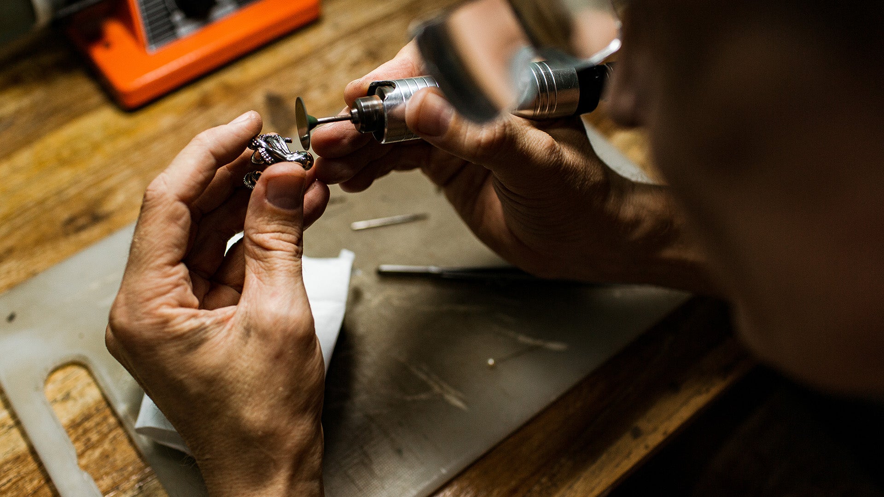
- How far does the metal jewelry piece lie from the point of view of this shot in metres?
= 0.310
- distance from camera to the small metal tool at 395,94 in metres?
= 0.295
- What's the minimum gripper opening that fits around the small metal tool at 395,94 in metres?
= 0.026
